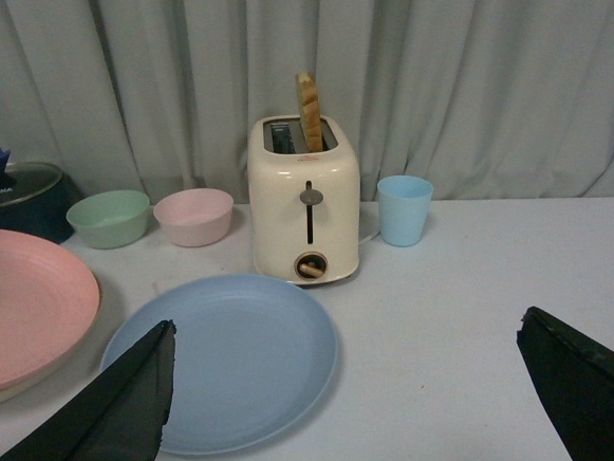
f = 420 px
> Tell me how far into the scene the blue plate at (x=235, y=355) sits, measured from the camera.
16.9 inches.
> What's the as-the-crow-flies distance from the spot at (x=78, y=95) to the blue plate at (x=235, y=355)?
17.3 inches.
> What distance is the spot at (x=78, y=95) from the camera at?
23.2 inches.
